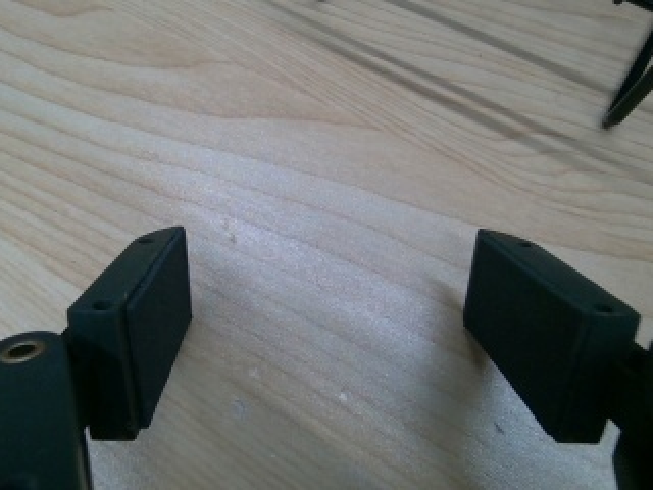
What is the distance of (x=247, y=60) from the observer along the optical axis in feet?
0.476

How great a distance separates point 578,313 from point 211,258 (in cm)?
8.0

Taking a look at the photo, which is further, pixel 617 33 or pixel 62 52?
pixel 617 33

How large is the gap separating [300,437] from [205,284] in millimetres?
42

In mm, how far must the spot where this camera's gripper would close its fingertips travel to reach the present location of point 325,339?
16

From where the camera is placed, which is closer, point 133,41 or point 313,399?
point 313,399

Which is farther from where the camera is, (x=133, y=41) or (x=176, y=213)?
(x=133, y=41)

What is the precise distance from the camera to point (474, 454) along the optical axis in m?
0.096

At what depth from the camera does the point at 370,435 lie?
0.313 feet

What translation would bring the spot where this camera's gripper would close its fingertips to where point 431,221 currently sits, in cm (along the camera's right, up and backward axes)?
(2.8, 1.5, -0.8)

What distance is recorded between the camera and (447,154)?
5.21 inches

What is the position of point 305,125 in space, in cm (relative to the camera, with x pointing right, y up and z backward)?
(-0.7, 3.6, -13.4)

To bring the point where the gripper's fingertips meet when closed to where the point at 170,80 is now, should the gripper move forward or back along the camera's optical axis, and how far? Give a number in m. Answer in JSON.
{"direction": "forward", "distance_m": 0.026}

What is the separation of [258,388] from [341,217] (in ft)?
0.161

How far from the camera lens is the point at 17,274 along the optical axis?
0.345 ft

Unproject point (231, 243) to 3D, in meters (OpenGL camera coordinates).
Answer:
(-0.025, 0.000, -0.114)

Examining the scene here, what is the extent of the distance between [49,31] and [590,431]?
187mm

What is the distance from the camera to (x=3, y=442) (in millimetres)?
46

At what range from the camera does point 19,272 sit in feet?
0.345

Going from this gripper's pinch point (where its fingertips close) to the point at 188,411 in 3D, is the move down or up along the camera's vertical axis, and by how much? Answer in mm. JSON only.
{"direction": "down", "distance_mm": 28}

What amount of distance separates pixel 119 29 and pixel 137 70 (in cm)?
2.3

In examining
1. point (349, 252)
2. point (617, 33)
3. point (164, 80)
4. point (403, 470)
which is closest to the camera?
point (403, 470)

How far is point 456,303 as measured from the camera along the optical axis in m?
0.111

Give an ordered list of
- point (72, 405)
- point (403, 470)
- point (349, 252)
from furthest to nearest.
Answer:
point (349, 252) > point (403, 470) > point (72, 405)

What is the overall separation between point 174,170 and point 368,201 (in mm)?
55

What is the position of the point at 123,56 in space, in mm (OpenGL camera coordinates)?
(-68, 63, -143)

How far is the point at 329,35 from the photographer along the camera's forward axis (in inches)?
6.04
